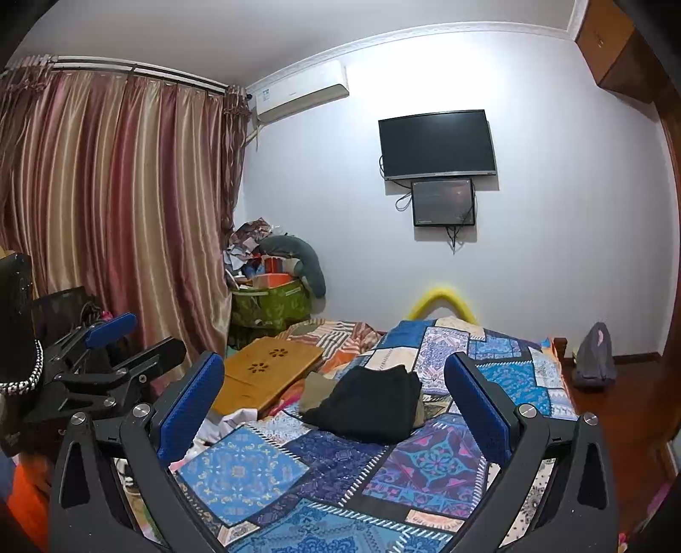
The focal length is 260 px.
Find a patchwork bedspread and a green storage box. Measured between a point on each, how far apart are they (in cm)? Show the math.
Patchwork bedspread: pixel (282, 484), depth ≈ 37.4 cm
Green storage box: pixel (282, 306), depth ≈ 183.7 cm
Difference in the image plane ≈ 33.6 cm
Depth difference = 183.7 - 37.4 = 146.3 cm
Distance = √(difference in the image plane² + depth difference²) = √(33.6² + 146.3²) = 150.1 cm
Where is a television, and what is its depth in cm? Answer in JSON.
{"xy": [447, 143], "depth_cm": 138.3}
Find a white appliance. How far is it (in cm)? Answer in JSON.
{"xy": [322, 83], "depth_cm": 162.1}
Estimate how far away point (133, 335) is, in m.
1.268
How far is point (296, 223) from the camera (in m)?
2.114
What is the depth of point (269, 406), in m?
0.762
